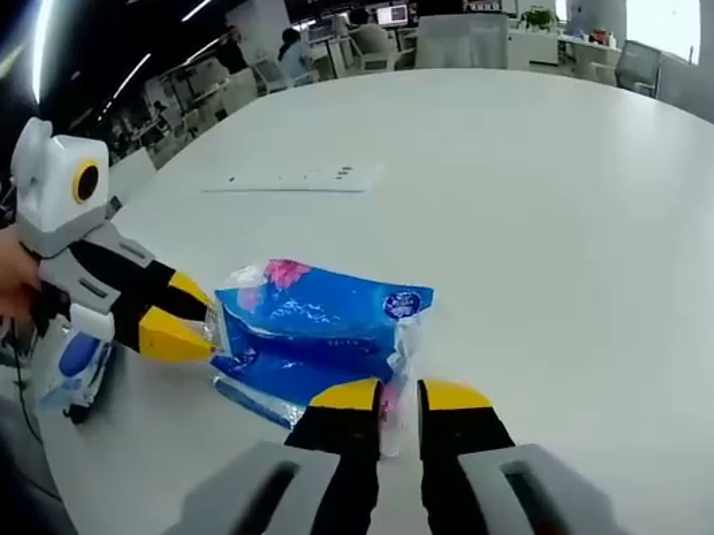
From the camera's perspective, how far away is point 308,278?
203mm

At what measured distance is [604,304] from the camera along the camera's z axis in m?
0.130

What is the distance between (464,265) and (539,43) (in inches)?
210.63

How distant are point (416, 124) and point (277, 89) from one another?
276.7cm

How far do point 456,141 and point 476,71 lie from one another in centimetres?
45.3

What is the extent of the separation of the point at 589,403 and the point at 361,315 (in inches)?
5.80

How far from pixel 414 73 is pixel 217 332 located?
750mm

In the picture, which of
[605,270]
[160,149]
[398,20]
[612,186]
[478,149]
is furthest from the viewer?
[160,149]

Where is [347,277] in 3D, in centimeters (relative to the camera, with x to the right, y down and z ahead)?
(-0.7, 0.7, 19.9)

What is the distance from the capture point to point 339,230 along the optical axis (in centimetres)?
24.3

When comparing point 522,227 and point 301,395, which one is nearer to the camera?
point 301,395

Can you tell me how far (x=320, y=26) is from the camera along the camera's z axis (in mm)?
2445

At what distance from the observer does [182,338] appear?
14.2cm

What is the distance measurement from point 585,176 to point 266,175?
0.389 meters

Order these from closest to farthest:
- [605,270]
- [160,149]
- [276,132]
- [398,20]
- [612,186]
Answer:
[605,270]
[612,186]
[276,132]
[398,20]
[160,149]

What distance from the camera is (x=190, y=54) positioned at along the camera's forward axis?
3.498m

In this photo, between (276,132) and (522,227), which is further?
(276,132)

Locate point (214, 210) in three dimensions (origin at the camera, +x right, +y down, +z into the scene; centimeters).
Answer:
(-19.5, -7.3, 34.5)

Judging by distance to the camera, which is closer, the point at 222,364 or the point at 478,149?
the point at 222,364

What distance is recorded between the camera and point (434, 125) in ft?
1.134

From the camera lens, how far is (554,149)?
248 mm

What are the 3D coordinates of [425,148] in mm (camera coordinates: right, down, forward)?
(78, -140, 305)

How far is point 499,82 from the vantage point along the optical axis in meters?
0.452
